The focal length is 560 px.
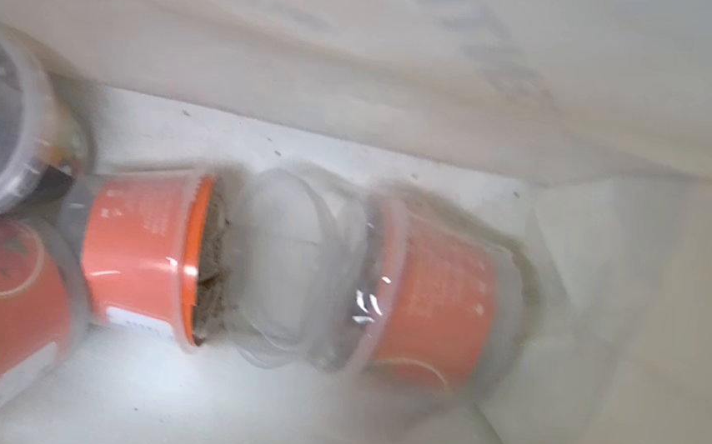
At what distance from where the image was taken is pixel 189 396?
226 millimetres

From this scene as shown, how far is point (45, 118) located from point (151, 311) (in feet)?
0.251

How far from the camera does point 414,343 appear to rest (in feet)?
0.710

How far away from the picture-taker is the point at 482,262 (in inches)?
9.28

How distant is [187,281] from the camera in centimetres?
20.0

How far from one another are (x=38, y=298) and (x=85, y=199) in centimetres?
4.5

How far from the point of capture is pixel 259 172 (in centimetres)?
26.4

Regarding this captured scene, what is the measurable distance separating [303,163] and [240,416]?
0.110 m

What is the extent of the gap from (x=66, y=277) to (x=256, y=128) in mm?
109

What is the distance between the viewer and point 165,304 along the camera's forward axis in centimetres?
20.0

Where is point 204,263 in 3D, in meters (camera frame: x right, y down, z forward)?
(-0.060, 0.015, 0.215)

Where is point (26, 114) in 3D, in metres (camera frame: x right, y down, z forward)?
(-0.115, -0.037, 0.180)

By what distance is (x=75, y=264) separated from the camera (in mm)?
202

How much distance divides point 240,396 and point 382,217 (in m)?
0.091

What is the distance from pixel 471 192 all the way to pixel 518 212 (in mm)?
21

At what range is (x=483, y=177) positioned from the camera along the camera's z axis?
0.270m

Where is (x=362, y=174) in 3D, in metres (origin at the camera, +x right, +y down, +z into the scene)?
(0.000, -0.019, 0.266)

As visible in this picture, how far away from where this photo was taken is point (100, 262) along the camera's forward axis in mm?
200
